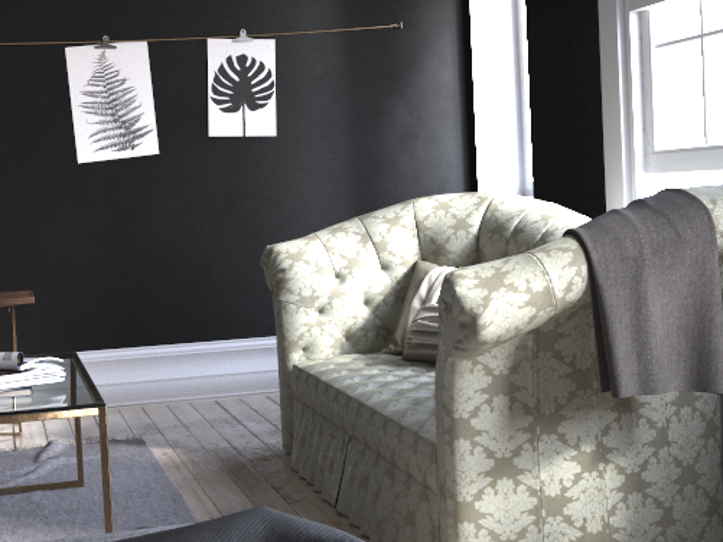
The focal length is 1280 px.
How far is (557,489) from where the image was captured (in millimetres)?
3662

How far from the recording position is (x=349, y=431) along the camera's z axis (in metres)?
4.71

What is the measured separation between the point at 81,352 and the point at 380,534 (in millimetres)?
3552

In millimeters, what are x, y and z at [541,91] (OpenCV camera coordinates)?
(965, -962, 6846)

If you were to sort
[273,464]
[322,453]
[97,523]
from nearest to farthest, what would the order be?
[97,523] → [322,453] → [273,464]

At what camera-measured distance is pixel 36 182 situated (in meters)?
7.19

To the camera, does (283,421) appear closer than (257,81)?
Yes

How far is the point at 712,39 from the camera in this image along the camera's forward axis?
5.17m

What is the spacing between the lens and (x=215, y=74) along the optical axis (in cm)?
743

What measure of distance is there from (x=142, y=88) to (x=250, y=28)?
2.41 feet

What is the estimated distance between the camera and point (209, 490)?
512cm

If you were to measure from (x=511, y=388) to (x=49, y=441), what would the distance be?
320 cm

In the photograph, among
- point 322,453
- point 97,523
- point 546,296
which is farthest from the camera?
point 322,453

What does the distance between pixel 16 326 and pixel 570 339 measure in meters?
4.38

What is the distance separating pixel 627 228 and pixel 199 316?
4.37m

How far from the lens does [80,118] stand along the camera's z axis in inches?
285

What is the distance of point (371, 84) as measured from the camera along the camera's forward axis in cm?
771

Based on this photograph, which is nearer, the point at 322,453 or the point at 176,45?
the point at 322,453

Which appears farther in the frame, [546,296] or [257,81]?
[257,81]

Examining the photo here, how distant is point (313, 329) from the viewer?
5720 millimetres

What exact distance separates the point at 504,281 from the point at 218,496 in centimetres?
206

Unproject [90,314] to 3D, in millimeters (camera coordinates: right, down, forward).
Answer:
(-1555, 252, 7312)

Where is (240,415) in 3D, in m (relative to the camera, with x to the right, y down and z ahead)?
(-0.65, 0.77, 6.83)
